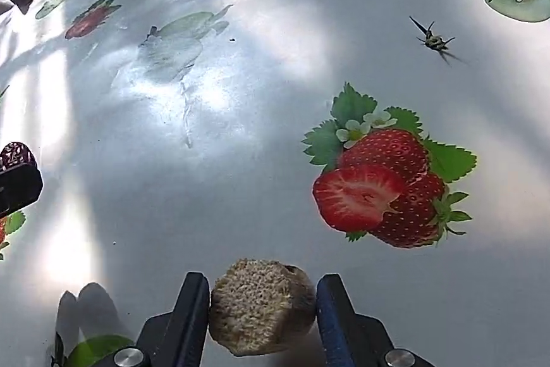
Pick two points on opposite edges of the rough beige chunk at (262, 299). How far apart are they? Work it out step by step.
Real span ≈ 3.0 cm
Opposite edges: (260, 355), (264, 259)
Span in the image = √((264 - 260)² + (355 - 259)²) = 96 px
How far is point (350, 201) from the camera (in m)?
0.161
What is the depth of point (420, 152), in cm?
16.4
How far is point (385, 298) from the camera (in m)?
0.135
